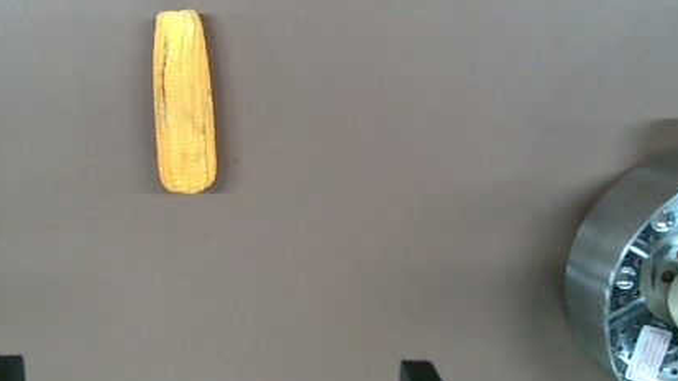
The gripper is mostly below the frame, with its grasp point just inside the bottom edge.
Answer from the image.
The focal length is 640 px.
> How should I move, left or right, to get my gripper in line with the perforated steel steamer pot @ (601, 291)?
right
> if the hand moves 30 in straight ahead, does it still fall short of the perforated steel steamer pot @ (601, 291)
no
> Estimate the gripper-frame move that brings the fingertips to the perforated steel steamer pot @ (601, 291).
right by 11.2 in, down by 3.8 in, forward by 12.8 in
